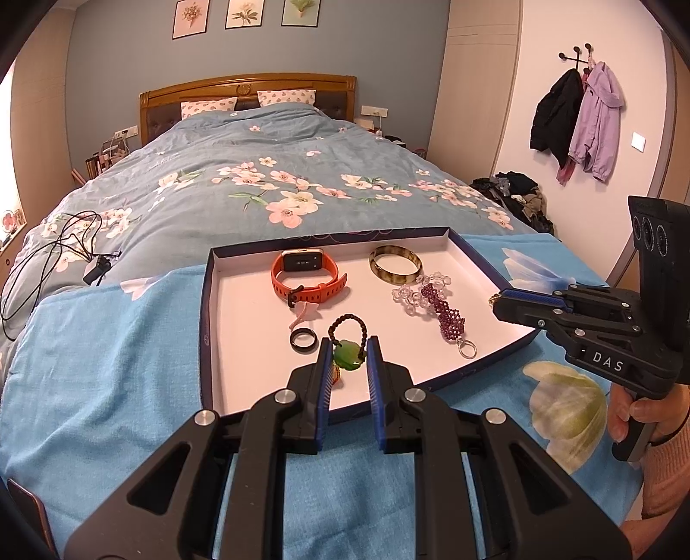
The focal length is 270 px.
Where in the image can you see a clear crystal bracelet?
(408,297)

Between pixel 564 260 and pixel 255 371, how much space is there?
1.764 ft

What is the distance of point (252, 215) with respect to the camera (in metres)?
0.464

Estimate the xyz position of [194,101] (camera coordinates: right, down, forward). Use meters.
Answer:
(-1.157, -1.331, 1.423)

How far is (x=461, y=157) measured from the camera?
2026 millimetres

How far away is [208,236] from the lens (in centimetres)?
41.2

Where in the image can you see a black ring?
[304, 340]

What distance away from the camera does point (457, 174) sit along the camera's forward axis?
6.961 feet

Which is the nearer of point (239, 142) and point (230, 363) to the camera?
point (230, 363)

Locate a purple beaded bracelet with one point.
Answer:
(449,315)

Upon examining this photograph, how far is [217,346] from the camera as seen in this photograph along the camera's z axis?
19.6cm

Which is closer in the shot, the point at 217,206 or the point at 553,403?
the point at 553,403

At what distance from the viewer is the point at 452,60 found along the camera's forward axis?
171.0cm

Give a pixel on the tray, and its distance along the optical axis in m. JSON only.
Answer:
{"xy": [206, 310], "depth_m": 0.193}

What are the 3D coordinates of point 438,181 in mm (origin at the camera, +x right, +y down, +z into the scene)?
(345, -366, 921)

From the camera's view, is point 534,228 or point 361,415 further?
point 534,228

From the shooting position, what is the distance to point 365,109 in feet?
6.667

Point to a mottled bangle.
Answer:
(396,264)

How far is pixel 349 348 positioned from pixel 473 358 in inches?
5.73

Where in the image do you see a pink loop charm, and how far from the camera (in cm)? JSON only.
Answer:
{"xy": [304, 312], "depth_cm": 22.9}

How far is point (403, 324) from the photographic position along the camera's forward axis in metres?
0.239

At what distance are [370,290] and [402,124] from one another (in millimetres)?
2502

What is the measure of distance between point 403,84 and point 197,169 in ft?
7.117
